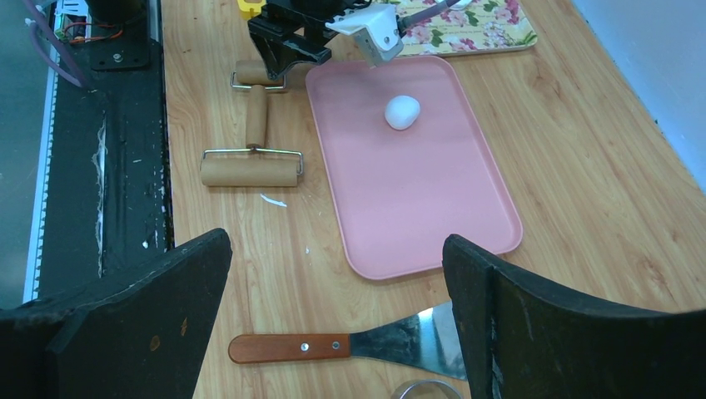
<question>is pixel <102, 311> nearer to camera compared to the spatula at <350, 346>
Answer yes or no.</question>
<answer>Yes</answer>
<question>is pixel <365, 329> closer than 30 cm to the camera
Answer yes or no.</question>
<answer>No</answer>
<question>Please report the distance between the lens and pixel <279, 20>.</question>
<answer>0.386 m</answer>
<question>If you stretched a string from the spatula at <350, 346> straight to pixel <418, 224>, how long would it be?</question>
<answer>0.159 m</answer>
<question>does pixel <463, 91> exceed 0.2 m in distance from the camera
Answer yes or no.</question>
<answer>Yes</answer>
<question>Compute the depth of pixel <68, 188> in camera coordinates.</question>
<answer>0.388 m</answer>
